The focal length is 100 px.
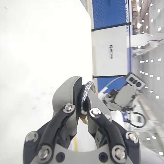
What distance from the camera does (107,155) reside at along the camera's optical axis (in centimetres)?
5.8

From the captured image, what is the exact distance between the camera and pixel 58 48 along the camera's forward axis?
315mm

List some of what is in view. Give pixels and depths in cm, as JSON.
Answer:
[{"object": "silver shackle", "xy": [86, 90], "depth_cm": 11.1}]

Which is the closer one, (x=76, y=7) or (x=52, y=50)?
(x=52, y=50)

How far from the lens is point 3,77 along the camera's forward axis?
0.163 m

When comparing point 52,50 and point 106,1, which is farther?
point 106,1

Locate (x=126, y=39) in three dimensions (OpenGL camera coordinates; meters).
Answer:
(1.213, 1.173, -2.791)

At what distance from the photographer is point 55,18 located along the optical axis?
29.7 cm

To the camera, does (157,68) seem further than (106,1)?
Yes

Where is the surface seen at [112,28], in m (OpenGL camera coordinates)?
(0.835, 1.478, -2.859)

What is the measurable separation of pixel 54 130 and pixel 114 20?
131.56 inches

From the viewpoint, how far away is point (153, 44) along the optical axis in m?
5.446

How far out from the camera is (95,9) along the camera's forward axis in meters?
2.901

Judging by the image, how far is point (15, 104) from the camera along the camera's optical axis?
182mm

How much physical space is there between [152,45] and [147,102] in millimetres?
3365

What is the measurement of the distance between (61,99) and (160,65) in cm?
698.1

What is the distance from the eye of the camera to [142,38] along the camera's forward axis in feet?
17.433

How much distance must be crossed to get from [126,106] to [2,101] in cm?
29.3
